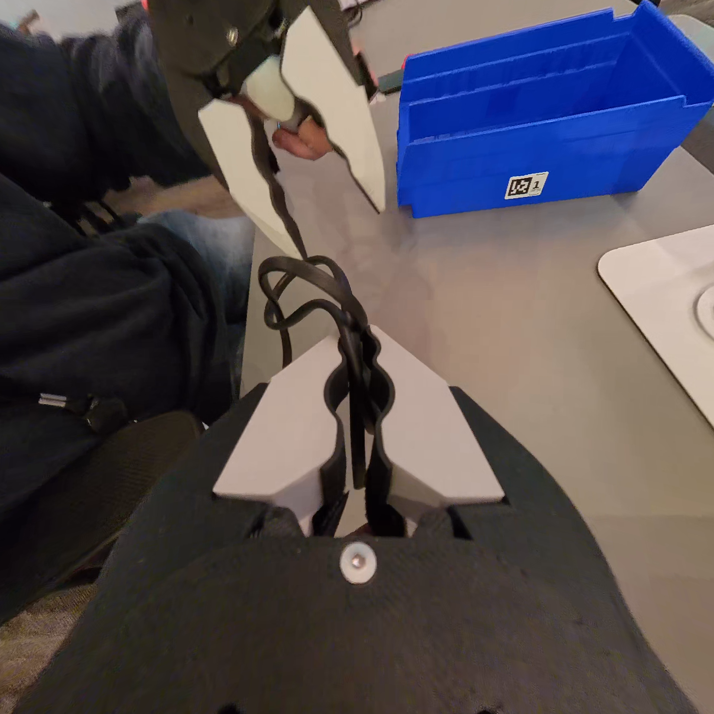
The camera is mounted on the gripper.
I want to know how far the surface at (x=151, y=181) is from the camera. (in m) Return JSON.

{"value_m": 2.144}

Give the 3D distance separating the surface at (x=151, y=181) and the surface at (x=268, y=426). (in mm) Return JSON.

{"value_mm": 2825}

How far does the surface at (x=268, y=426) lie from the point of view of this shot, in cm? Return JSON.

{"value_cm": 8.0}

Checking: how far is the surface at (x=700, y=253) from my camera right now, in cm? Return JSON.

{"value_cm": 29.9}

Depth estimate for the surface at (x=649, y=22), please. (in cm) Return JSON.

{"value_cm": 34.1}

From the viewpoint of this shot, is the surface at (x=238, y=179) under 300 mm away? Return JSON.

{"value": true}

